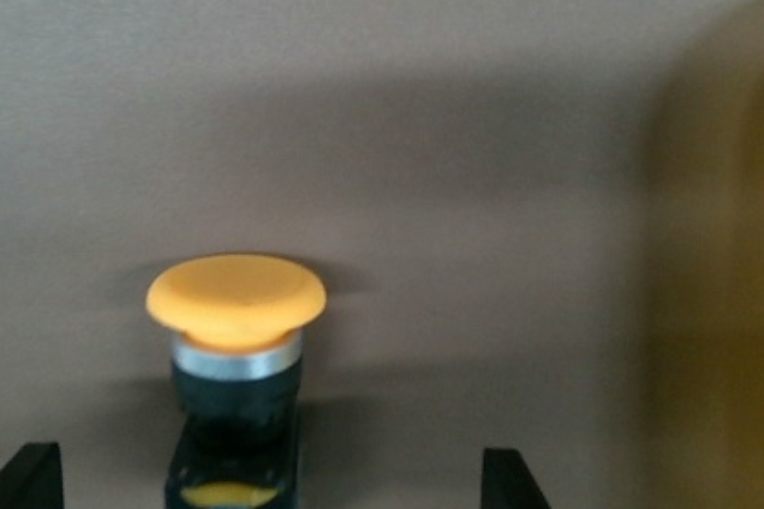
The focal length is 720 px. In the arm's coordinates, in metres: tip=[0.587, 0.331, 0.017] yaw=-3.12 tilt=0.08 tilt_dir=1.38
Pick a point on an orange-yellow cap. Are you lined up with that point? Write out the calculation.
Orange-yellow cap: at (237, 299)
Going straight down, the gripper lands at: (280, 465)
Offset right in the picture ≈ -0.008 m
Offset up in the picture ≈ 0.041 m
Picture right, in the arm's axes = (cos(yaw), sin(yaw)) = (cos(-3.12), sin(-3.12)) = (-1.000, -0.022)
Picture up, in the arm's axes = (-sin(yaw), cos(yaw)) = (0.022, -1.000)
Move = offset right · picture right + offset up · picture up = -0.008 · (-1.000, -0.022) + 0.041 · (0.022, -1.000) = (0.009, -0.041) m
Goal = tip + move = (0.587, 0.331) + (0.009, -0.041) = (0.596, 0.290) m
Length of the move = √(0.009² + (-0.041)²) = 0.042 m
Lined up (within 0.02 m)? 0.042 ≥ 0.02, so no
